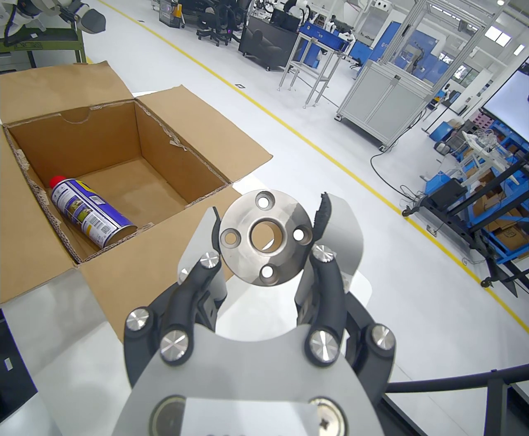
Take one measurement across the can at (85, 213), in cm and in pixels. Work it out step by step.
Actual size ≈ 6.2 cm
Endpoints: (76, 225), (100, 196)
Apparent size = √((100 - 76)² + (225 - 196)²) = 38 px
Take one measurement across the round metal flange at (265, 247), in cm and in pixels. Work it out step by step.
Actual size ≈ 5.3 cm
Endpoints: (265, 190), (265, 285)
Apparent size = 285 - 190 = 95 px
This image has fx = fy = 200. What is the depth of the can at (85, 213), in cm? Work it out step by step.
Depth = focal length · actual size / apparent size = 200 · 6.2 / 38 = 32.6 cm
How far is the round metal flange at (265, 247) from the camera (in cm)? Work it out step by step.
Depth = focal length · actual size / apparent size = 200 · 5.3 / 95 = 11.2 cm
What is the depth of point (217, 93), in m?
2.304
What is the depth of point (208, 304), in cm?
8.6
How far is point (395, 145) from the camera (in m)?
3.203
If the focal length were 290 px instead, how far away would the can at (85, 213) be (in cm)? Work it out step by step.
Depth = focal length · actual size / apparent size = 290 · 6.2 / 38 = 47.3 cm
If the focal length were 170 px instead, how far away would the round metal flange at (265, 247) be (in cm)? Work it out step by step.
Depth = focal length · actual size / apparent size = 170 · 5.3 / 95 = 9.5 cm
